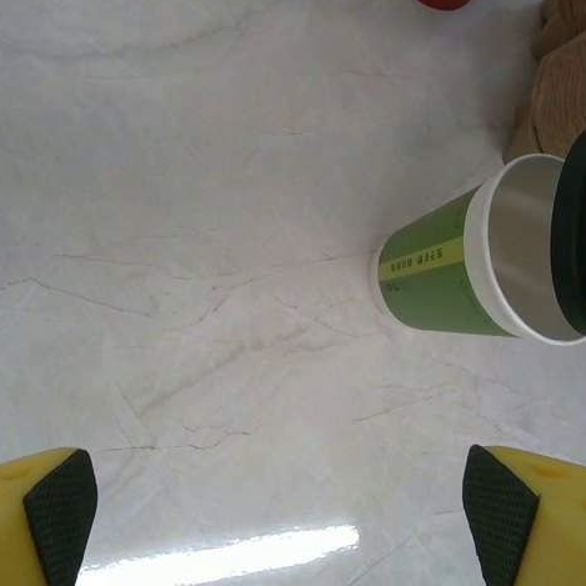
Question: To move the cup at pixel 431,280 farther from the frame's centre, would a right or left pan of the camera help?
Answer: left

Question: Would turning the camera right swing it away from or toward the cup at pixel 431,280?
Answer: toward

